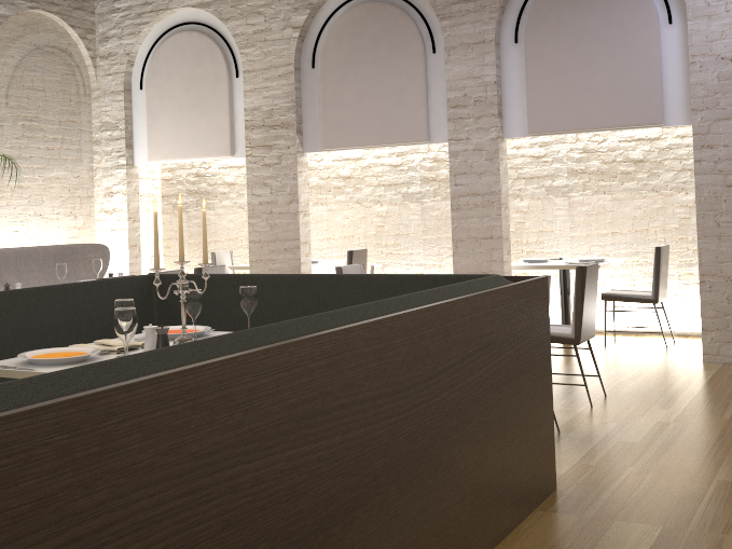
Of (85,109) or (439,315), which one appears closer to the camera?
(439,315)

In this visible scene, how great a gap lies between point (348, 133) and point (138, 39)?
2.88 meters

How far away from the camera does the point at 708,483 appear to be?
15.1 feet

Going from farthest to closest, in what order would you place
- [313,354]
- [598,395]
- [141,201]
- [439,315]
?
[141,201] → [598,395] → [439,315] → [313,354]

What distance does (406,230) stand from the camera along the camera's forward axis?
1073cm

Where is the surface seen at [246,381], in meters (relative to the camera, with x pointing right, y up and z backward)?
(-0.29, -0.25, -2.29)

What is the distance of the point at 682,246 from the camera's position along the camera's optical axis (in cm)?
943

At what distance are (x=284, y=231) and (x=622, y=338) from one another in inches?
137

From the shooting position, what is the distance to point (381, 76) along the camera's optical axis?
30.1 ft

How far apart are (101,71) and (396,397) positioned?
8.62 metres

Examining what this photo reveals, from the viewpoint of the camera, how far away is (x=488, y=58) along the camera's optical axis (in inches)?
338

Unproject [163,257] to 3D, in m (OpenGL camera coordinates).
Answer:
(-2.64, 0.22, -12.32)

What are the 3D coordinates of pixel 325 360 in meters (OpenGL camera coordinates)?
(-0.11, -0.23, -2.63)

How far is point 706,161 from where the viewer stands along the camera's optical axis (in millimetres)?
7849

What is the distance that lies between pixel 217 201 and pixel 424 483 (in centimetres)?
904

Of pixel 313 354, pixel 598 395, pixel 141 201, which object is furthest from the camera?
pixel 141 201

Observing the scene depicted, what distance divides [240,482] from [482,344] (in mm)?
1639

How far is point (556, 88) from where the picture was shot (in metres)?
8.42

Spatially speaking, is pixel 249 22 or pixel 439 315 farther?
pixel 249 22

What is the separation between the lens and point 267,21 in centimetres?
962

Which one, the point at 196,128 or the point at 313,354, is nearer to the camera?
the point at 313,354

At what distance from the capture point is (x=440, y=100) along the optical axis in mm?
8973

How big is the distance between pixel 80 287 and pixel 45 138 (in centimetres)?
560
